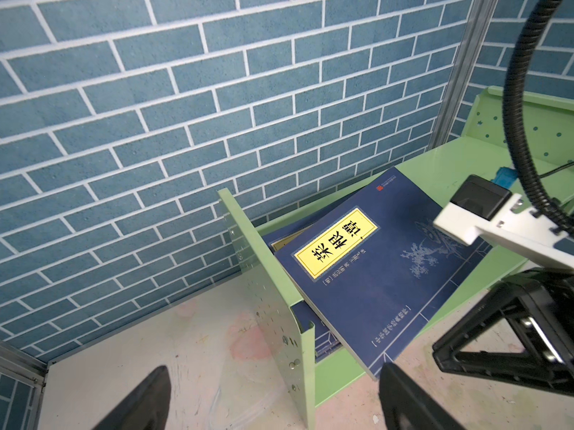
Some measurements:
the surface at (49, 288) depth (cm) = 44.0
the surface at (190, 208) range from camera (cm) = 50.7
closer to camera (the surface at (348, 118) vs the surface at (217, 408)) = surface at (217, 408)
